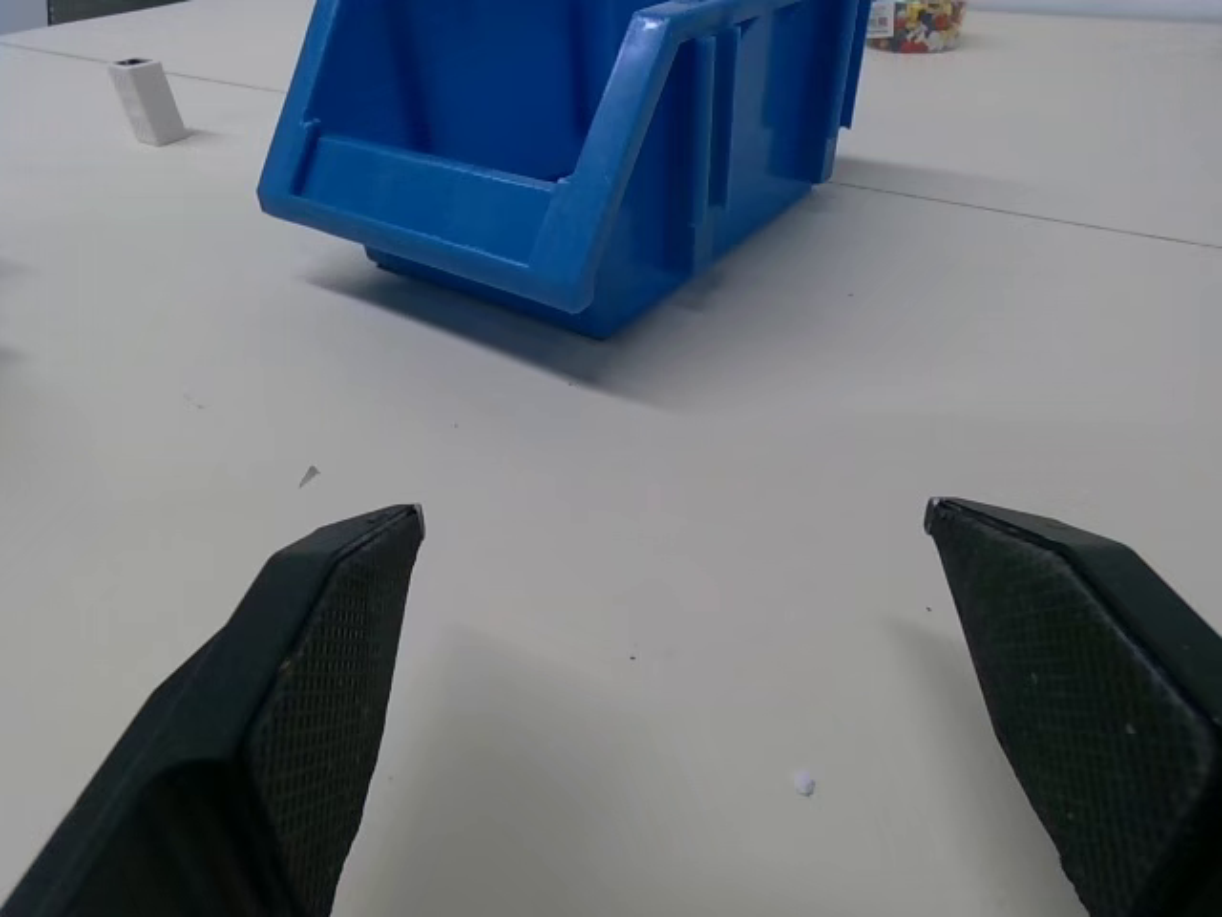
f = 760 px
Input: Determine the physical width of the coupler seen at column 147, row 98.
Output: ~2.3 cm
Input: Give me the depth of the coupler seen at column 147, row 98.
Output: ~34.8 cm
